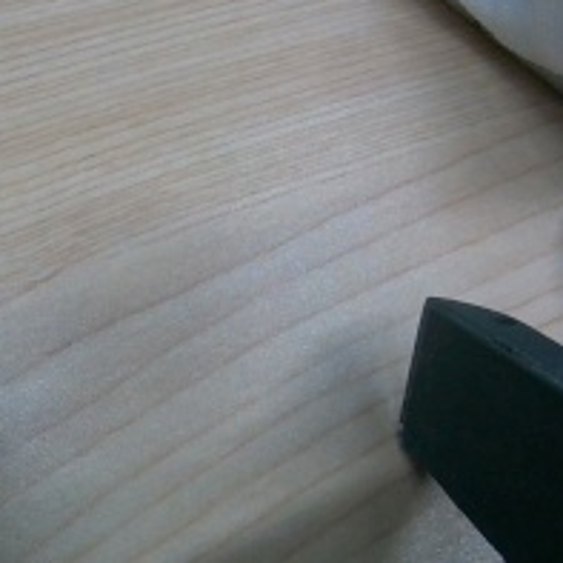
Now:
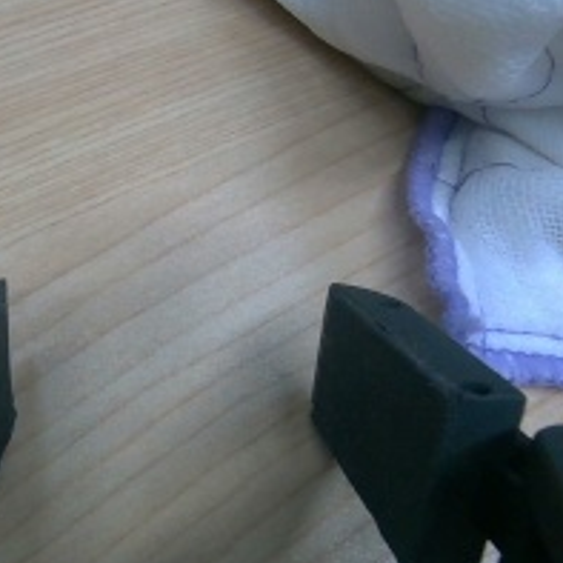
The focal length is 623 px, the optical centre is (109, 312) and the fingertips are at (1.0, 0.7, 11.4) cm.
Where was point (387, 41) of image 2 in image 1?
out of view
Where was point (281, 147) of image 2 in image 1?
[457, 156]
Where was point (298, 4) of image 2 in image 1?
[485, 7]
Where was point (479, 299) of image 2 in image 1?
out of view
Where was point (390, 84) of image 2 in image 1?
out of view
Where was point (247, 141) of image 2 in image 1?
[419, 147]
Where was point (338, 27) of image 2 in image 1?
[534, 34]
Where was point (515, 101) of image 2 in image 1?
out of view
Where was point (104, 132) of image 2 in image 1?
[269, 125]
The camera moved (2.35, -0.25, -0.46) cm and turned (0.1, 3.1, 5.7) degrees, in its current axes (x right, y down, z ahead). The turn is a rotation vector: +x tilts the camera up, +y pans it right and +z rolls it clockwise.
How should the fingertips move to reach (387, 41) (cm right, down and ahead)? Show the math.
In image 1: out of view, so can't triangulate
Estimated depth: about 12.9 cm
Right of the camera = (x - centre x) * depth / focal length = (387 - 109) * 12.9 / 623 = 5.8 cm
Down from the camera = (y - centre y) * depth / focal length = (41 - 312) * 12.9 / 623 = -5.6 cm
Offset = (right, down, depth) - fingertips = (5.8, -5.6, 12.9) - (1.0, 0.7, 11.4) = (4.8, -6.3, 1.5) cm
Between the fingers? no
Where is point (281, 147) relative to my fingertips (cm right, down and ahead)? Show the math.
In image 1: (457, 156)
Lens distortion: small
With the camera's turn undone = (457, 156) rotated by (-0.1, -3.1, -5.7) degrees = (397, 130)
Disparity in x = 397 - 281 = 116 px
Pixels from centre = 397 - 109 = 288 px
Depth = (focal length * move right - pixels from centre * move ahead) / disparity = (623 * 2.35 - 288 * (-0.46)) / 116 = (1464.05 - (-132.48)) / 116 = 1596.53 / 116 = 13.8 cm
Right of the camera = (x - centre x) * depth / focal length = (281 - 109) * 13.8 / 623 = 3.8 cm
Down from the camera = (y - centre y) * depth / focal length = (147 - 312) * 13.8 / 623 = -3.7 cm
Offset = (right, down, depth) - fingertips = (3.8, -3.7, 13.8) - (1.0, 0.7, 11.4) = (2.8, -4.4, 2.4) cm
Between the fingers? no
